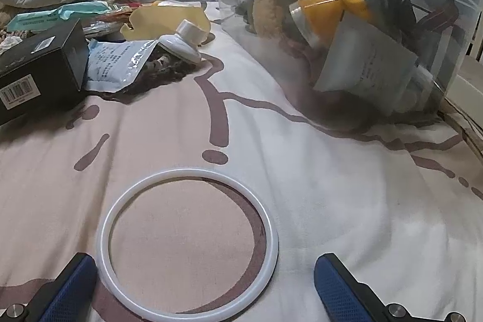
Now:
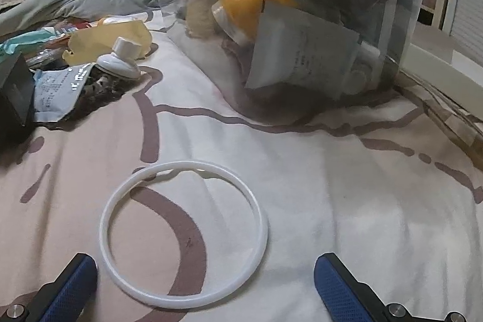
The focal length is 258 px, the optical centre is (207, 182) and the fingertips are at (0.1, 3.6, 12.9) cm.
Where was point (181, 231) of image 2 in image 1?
[254, 218]
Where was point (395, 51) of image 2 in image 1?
[440, 78]
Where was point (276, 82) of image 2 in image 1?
[339, 89]
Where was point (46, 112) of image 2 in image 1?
[102, 81]
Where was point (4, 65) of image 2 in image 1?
[58, 28]
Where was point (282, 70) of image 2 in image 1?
[349, 78]
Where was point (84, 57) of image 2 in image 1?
[143, 35]
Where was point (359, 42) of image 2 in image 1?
[416, 64]
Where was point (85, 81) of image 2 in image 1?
[148, 57]
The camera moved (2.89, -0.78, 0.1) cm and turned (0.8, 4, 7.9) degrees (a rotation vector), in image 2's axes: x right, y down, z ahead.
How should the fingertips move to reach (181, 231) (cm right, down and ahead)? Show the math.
Match in image 1: (254, 218)
Lens distortion: small
Corrected for the turn = (254, 218) rotated by (-0.8, -4, -7.9) degrees = (240, 216)
Parallax in x = 240 - 181 = 59 px
Pixels from centre = 240 - 207 = 33 px
Depth = (focal length × move right - pixels from centre × move ahead) / parallax = (258 × 2.89 - 33 × 0.1) / 59 = (745.62 - 3.3) / 59 = 742.32 / 59 = 12.6 cm
Right of the camera = (x - centre x) × depth / focal length = (181 - 207) × 12.6 / 258 = -1.3 cm
Down from the camera = (y - centre y) × depth / focal length = (231 - 182) × 12.6 / 258 = 2.4 cm
From the fingertips = (right, down, depth) - fingertips = (-1.3, 2.4, 12.6) - (0.1, 3.6, 12.9) = (-1.4, -1.2, -0.3) cm
Would the fingertips close on that exact spot? maybe
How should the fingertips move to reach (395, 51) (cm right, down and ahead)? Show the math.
Match in image 1: (440, 78)
Lens distortion: too large to triangulate
Depth by eye ≈ 18.2 cm
Right of the camera ≈ 18.9 cm
Down from the camera ≈ -13.2 cm
From the fingertips = (right, down, depth) - fingertips = (18.9, -13.2, 18.2) - (0.1, 3.6, 12.9) = (18.8, -16.8, 5.3) cm
Would the fingertips close on that exact spot? no
